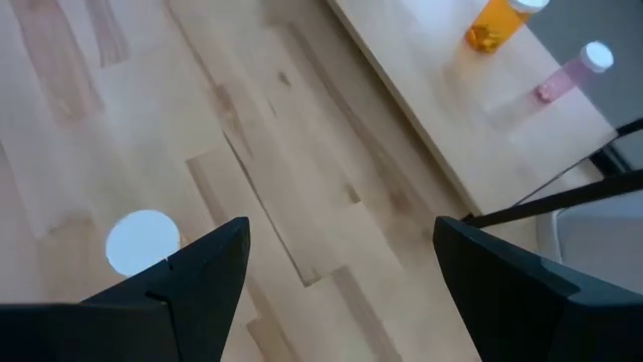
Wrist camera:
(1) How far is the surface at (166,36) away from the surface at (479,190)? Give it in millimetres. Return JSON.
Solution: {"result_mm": 355}
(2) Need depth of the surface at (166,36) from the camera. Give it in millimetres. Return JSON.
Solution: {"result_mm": 348}
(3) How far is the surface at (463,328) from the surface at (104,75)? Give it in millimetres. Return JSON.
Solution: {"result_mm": 422}
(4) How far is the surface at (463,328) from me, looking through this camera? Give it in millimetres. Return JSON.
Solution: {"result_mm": 293}
